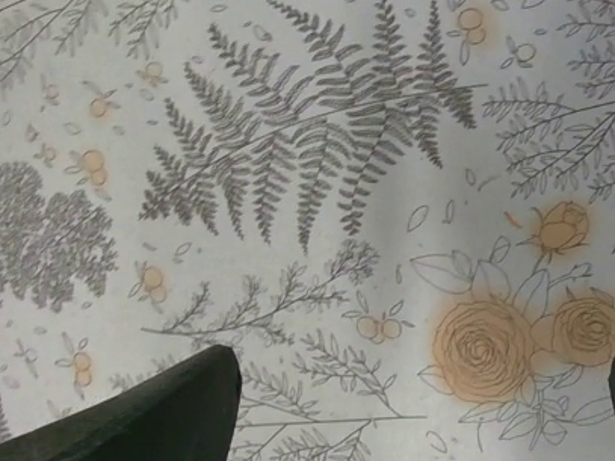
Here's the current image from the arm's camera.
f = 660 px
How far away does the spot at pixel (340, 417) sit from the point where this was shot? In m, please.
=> 0.274 m
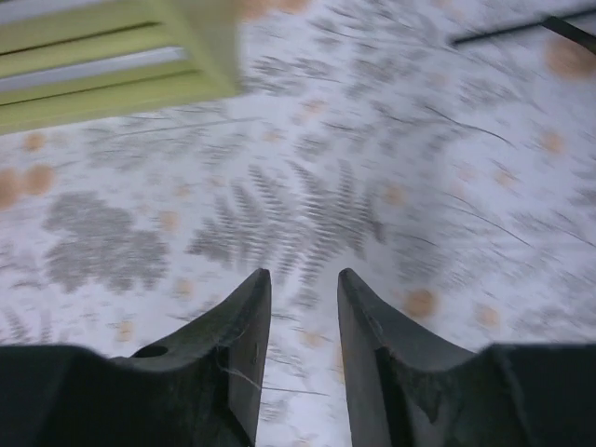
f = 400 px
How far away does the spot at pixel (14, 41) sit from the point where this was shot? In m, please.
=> 0.288 m
